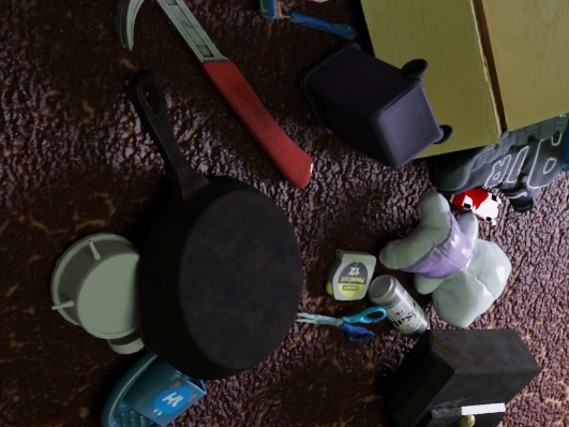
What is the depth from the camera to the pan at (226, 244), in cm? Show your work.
Edge pixels: (153, 75), (162, 360)
Physical size across the view ≈ 30.5 cm
Size in the image = sqrt((162 - 153)^2 + (360 - 75)^2) = 285 px
Focal length ≈ 980 px
Distance from the camera = focal length * physical size / size in the image = 980 * 30.5 / 285 = 104.9 cm
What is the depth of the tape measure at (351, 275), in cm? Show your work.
Edge pixels: (326, 274), (373, 274)
Physical size across the view ≈ 6.0 cm
Size in the image = 373 - 326 = 47 px
Distance from the camera = focal length * physical size / size in the image = 980 * 6.0 / 47 = 125.1 cm
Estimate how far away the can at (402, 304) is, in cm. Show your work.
Edge pixels: (373, 279), (423, 332)
Physical size across the view ≈ 9.8 cm
Size in the image = sqrt((423 - 373)^2 + (332 - 279)^2) = 73 px
Distance from the camera = focal length * physical size / size in the image = 980 * 9.8 / 73 = 131.6 cm
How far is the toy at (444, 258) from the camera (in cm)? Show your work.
Edge pixels: (417, 208), (503, 290)
Physical size across the view ≈ 15.9 cm
Size in the image = sqrt((503 - 417)^2 + (290 - 208)^2) = 119 px
Distance from the camera = focal length * physical size / size in the image = 980 * 15.9 / 119 = 130.9 cm
